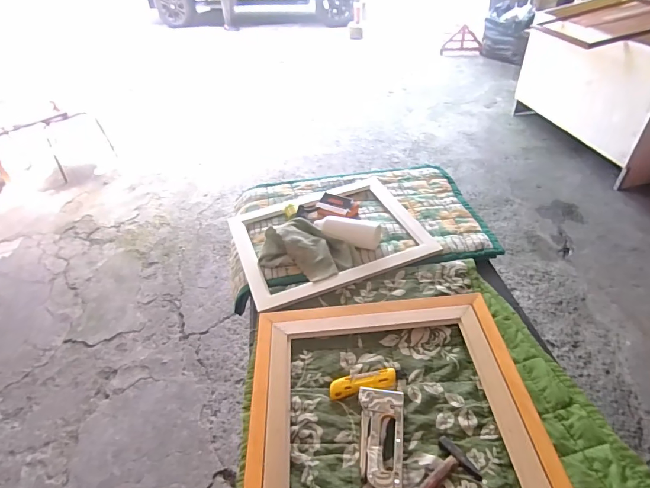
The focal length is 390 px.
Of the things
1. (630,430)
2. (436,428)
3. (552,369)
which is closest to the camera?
(436,428)

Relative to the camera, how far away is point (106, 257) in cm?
240.0

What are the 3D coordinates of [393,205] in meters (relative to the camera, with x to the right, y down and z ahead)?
(0.204, -0.115, 1.162)

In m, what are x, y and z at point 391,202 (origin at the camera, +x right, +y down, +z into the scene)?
(0.199, -0.123, 1.172)

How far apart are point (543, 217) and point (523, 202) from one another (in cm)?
16.3

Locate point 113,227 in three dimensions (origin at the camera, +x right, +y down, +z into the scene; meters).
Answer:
(-1.422, -0.113, 2.635)

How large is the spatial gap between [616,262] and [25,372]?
116.24 inches

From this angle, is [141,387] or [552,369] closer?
[552,369]

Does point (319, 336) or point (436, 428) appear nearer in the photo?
point (436, 428)

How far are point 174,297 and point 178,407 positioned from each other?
63.0cm

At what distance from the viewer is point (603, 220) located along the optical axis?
2301 mm

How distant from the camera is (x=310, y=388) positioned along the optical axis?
752mm

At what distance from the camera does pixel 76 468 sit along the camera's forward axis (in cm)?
145.4

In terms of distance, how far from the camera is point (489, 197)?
8.400ft

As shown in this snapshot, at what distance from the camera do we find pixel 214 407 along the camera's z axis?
62.17 inches

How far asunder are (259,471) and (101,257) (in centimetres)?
218.8

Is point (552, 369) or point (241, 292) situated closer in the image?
point (552, 369)

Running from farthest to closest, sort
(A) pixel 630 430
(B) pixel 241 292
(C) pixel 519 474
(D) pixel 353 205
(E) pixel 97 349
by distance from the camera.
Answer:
(E) pixel 97 349
(A) pixel 630 430
(D) pixel 353 205
(B) pixel 241 292
(C) pixel 519 474

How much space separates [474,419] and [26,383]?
1.974 meters

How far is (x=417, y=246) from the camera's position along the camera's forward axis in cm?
100.5

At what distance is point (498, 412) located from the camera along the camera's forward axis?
673mm

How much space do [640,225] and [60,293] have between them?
3282 millimetres

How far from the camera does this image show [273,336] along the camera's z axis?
818 millimetres
